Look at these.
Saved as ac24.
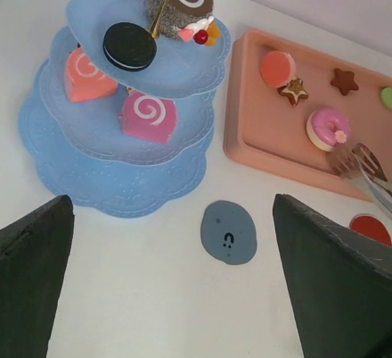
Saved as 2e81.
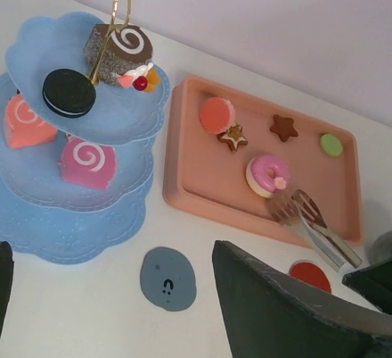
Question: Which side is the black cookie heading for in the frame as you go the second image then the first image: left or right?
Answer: Right

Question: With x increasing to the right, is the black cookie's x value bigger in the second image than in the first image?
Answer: No

